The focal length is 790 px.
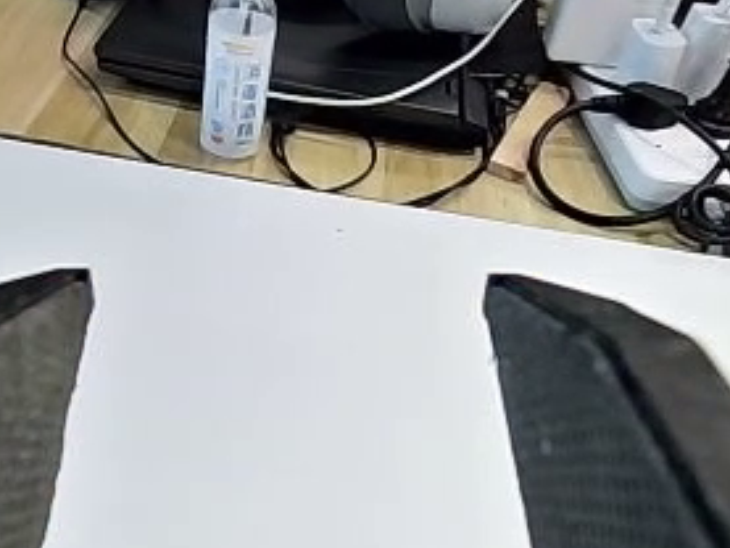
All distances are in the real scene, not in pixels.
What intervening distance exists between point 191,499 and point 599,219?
1.003 ft

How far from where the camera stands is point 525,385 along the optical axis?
0.091 meters

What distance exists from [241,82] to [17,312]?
15.16 inches

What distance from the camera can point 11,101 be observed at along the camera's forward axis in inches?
19.12

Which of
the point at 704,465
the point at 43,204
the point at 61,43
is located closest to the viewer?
the point at 704,465

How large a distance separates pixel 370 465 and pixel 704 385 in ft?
0.878

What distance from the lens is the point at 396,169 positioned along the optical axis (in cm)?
50.7

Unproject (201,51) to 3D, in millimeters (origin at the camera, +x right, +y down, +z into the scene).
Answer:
(-109, -148, 521)

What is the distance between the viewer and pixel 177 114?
0.506 meters

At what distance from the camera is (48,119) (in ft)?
1.567

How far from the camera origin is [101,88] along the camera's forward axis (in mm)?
513

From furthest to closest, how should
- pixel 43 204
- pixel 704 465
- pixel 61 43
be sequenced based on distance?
pixel 61 43 > pixel 43 204 > pixel 704 465

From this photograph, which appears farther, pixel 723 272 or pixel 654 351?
pixel 723 272

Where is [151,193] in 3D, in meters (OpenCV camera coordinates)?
(-0.119, -0.045, 0.431)

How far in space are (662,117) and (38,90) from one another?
15.90 inches

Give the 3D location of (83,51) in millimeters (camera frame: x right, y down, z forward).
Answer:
(-198, -157, 544)

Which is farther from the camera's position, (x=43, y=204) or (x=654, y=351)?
(x=43, y=204)

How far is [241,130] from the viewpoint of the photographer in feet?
1.524

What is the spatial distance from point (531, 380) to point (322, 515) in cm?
23.3

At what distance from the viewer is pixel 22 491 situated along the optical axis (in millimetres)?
77

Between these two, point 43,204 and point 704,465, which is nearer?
point 704,465

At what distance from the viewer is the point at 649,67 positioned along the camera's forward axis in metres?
0.551

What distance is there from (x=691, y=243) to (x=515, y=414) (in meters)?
0.439
